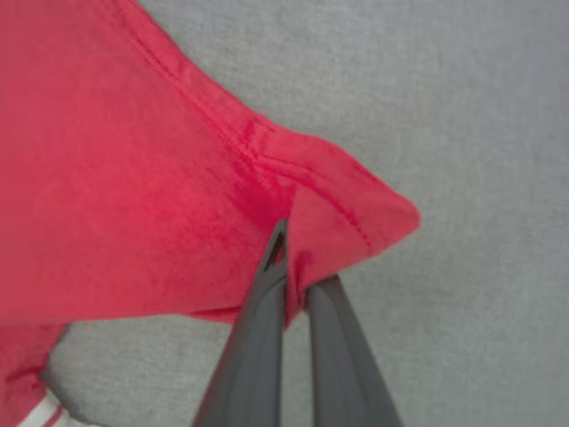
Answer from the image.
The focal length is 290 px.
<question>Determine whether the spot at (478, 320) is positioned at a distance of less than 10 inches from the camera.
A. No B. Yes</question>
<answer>B.</answer>
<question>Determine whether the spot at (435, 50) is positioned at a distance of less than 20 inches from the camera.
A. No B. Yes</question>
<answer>B.</answer>
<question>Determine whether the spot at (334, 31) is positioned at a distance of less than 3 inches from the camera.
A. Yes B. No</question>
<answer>B.</answer>
